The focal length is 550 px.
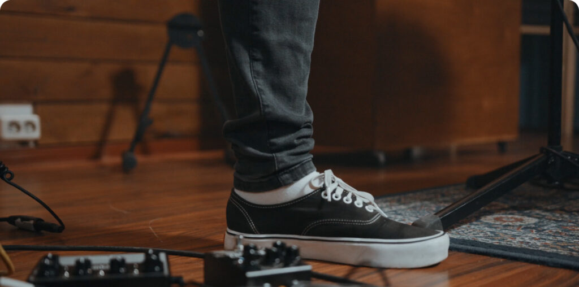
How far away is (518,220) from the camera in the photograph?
97 cm

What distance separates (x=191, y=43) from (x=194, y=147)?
0.58 m

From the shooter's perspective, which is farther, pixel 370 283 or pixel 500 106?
pixel 500 106

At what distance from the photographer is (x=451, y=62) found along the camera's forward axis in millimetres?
2002

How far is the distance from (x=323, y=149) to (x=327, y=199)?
1625 mm

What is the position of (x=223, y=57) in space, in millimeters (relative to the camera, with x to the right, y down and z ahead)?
(-301, -392, 2516)

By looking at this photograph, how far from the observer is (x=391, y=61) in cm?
180

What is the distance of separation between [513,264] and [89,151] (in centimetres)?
176

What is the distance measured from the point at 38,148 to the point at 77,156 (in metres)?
0.15

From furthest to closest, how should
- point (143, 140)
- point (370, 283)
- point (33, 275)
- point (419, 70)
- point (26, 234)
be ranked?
point (143, 140) > point (419, 70) > point (26, 234) > point (370, 283) > point (33, 275)

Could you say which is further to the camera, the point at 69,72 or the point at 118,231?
the point at 69,72

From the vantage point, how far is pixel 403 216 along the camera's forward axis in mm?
1002

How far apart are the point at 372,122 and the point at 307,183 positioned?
1.09m

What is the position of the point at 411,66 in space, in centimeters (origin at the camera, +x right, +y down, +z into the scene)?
(42, -26, 187)

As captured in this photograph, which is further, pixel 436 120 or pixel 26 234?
pixel 436 120

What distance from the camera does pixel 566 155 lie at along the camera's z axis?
108 cm

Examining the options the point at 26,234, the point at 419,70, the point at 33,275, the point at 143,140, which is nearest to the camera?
the point at 33,275

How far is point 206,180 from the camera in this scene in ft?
5.20

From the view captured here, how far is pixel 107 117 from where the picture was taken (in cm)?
215

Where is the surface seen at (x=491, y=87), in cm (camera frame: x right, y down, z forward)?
(81, -22, 219)

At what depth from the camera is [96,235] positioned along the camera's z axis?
90cm

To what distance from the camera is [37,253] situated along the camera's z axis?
77cm

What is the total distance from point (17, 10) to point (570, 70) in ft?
9.18
